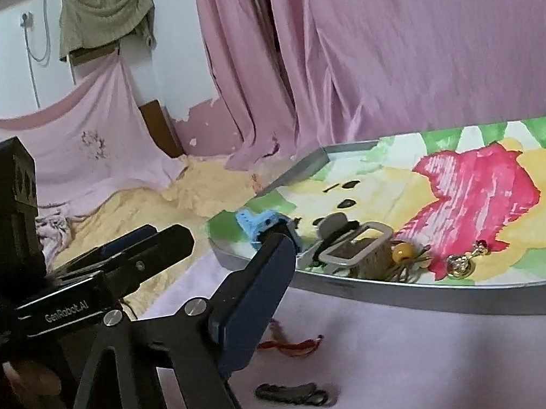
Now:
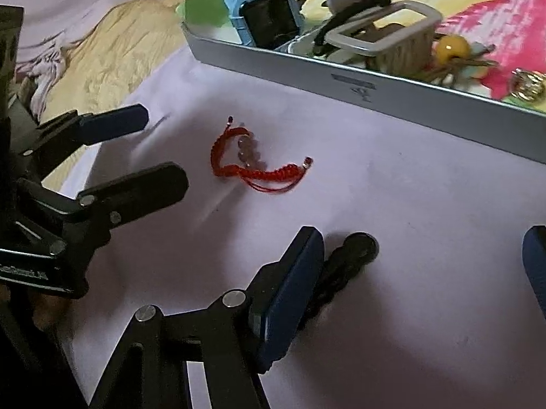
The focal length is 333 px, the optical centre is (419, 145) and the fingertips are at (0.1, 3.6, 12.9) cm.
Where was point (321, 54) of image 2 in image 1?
[318, 265]
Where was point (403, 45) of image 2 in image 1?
[369, 257]
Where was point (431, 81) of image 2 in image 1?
[391, 277]
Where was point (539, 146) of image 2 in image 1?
[462, 304]
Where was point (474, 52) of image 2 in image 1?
[418, 253]
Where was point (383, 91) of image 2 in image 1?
[360, 289]
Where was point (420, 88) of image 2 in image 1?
[382, 285]
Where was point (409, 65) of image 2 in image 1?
[376, 267]
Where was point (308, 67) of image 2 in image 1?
[310, 277]
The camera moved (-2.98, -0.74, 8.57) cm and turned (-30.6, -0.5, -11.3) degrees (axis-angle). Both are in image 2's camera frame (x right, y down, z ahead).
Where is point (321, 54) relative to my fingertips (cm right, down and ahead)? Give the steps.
Match in image 1: (318, 265)
Lens distortion: too large to triangulate
Depth by eye ≈ 17.3 cm
Right of the camera ≈ -5.4 cm
Down from the camera ≈ -5.0 cm
Offset = (right, down, depth) − fingertips = (-5.4, -5.0, 17.3) − (0.1, 3.6, 12.9) = (-5.5, -8.6, 4.4) cm
Between the fingers? no
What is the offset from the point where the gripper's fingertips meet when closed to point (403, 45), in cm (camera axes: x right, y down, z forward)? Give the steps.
Match in image 1: (369, 257)
Lens distortion: too large to triangulate
Depth by eye ≈ 15.1 cm
Right of the camera ≈ -0.8 cm
Down from the camera ≈ -4.7 cm
Offset = (right, down, depth) − fingertips = (-0.8, -4.7, 15.1) − (0.1, 3.6, 12.9) = (-0.9, -8.3, 2.2) cm
Between the fingers? no
